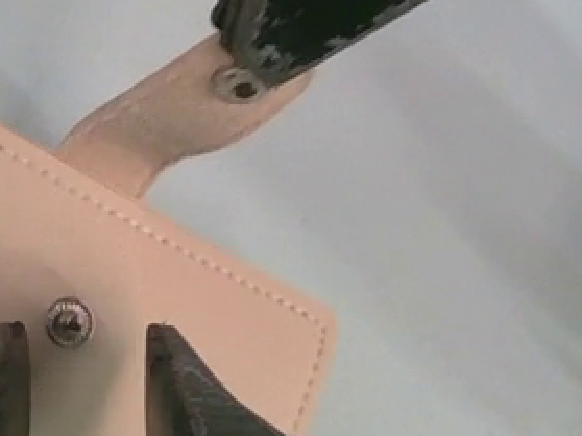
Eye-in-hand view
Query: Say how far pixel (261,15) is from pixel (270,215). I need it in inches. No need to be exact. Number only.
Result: 4
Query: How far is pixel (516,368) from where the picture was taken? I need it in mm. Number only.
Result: 265
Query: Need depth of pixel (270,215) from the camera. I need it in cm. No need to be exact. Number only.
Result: 23
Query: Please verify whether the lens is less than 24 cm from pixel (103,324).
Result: Yes.
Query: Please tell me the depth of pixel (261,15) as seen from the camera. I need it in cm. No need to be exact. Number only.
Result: 13
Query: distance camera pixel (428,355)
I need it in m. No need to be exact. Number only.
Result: 0.25
